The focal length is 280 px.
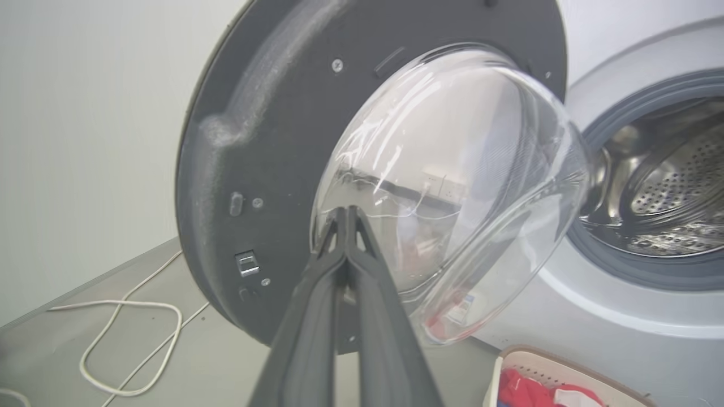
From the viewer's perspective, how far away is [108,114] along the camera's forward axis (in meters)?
0.67

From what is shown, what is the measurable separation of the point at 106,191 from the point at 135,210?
0.09 meters

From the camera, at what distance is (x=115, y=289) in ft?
2.58

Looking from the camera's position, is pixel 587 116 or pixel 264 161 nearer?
pixel 264 161

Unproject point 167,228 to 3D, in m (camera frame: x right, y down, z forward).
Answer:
(-0.612, 0.100, 0.868)

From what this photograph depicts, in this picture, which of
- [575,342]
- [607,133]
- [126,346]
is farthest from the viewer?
[126,346]

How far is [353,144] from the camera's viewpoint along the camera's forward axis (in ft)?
0.54

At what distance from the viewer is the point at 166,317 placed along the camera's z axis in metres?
0.70

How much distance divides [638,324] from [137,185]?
1.20m

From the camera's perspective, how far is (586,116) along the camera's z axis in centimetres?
40.6

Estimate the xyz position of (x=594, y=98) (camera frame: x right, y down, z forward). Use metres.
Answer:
(0.345, -0.146, 0.393)

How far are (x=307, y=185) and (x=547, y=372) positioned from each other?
2.069 ft

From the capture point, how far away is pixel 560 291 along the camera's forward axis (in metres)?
0.51

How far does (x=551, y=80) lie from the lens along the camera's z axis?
29.6cm

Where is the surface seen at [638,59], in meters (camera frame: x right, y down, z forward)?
(0.376, -0.187, 0.351)

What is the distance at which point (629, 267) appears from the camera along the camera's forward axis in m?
0.46

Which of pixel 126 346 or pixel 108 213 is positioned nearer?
pixel 126 346

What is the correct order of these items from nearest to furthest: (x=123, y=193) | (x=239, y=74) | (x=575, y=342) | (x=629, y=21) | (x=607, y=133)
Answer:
1. (x=239, y=74)
2. (x=629, y=21)
3. (x=607, y=133)
4. (x=575, y=342)
5. (x=123, y=193)

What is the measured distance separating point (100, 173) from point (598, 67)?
3.537 feet

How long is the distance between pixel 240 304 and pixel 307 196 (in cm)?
7.6

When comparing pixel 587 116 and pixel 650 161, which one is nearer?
pixel 587 116

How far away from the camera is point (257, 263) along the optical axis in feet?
0.52

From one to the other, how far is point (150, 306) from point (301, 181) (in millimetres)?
852
